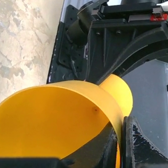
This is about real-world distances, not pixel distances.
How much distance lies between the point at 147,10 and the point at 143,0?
0.028 meters

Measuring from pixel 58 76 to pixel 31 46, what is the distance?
0.090m

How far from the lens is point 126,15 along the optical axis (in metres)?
0.254

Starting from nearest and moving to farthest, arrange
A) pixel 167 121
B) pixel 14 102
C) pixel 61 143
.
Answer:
pixel 14 102
pixel 61 143
pixel 167 121

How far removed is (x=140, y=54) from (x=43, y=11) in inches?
15.40

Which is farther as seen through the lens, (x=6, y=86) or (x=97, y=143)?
(x=6, y=86)

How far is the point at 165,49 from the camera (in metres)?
0.257

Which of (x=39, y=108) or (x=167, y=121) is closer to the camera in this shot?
(x=39, y=108)

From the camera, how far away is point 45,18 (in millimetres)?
583

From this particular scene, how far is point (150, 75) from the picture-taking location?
2.631 ft

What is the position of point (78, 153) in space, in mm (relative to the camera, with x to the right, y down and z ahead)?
(-2, 27, 87)

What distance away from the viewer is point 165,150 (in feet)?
2.343

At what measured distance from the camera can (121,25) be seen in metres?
0.251

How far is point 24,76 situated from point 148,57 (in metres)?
0.304

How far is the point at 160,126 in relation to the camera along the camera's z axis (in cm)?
73.5

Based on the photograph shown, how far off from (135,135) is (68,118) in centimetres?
7.8

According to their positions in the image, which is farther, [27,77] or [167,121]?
[167,121]

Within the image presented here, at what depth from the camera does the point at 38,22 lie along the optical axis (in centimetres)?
56.4

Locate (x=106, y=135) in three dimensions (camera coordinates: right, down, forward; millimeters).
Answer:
(11, 26, 108)

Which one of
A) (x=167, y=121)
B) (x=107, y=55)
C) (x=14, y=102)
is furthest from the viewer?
(x=167, y=121)

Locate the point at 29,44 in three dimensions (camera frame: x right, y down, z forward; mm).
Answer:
(-119, -90, 530)

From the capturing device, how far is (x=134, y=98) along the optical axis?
27.30 inches

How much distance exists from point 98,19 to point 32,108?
0.164 m
